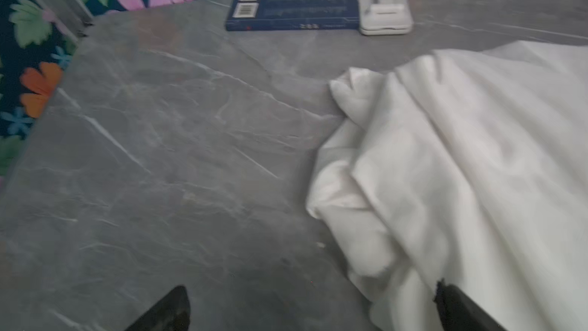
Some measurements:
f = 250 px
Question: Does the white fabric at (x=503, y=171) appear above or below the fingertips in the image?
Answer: above

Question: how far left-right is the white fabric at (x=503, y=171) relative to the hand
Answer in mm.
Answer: 106 millimetres to the right

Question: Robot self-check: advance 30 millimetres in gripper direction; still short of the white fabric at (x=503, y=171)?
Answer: yes

